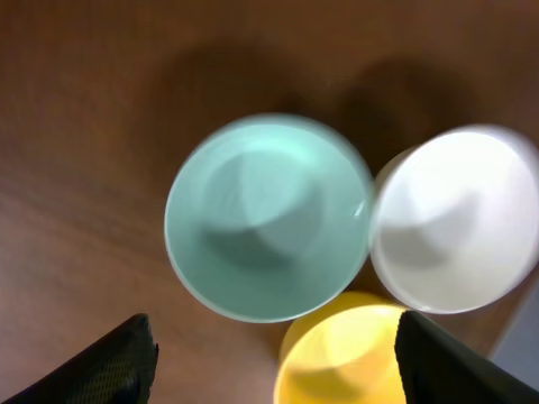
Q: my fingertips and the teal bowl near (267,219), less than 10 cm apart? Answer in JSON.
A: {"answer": false}
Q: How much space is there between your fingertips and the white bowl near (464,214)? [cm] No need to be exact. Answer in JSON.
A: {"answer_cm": 24}
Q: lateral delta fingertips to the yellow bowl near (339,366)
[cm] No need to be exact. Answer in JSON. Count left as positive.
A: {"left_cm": -5}
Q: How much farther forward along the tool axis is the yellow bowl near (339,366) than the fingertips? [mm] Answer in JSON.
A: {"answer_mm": 133}
